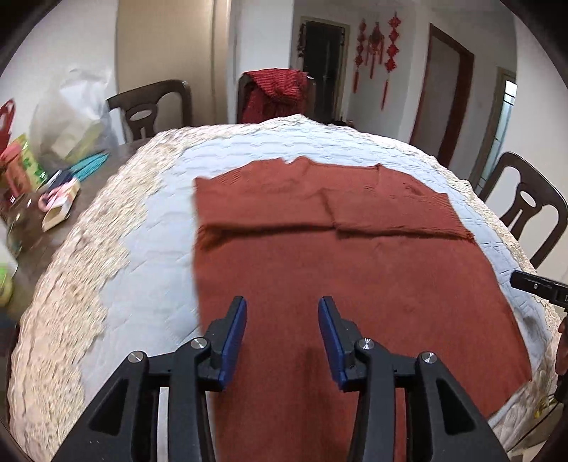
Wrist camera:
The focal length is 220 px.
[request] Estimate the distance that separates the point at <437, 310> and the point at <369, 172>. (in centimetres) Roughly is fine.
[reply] I'd say 25 cm.
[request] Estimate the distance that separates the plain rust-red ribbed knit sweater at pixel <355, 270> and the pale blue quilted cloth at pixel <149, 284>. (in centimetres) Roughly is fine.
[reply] I'd say 17 cm.
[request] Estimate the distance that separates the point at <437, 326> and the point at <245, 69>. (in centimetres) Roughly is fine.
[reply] I'd say 201 cm.
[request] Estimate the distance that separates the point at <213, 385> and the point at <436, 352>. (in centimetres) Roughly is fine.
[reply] I'd say 15 cm.
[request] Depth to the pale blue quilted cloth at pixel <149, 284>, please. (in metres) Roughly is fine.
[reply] It's roughly 0.16 m from the lens.
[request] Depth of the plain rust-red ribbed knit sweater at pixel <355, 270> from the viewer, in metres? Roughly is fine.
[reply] About 0.18 m.
